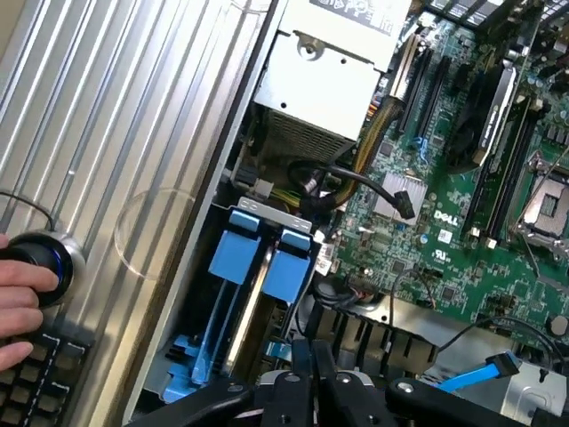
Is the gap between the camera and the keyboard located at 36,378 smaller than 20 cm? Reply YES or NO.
NO

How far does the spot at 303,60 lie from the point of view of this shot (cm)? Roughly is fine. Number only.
20

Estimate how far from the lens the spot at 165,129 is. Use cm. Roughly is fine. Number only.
36

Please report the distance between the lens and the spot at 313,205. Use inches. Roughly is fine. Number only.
11

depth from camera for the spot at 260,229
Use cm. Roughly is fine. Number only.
21

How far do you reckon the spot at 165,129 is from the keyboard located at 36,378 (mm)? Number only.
261

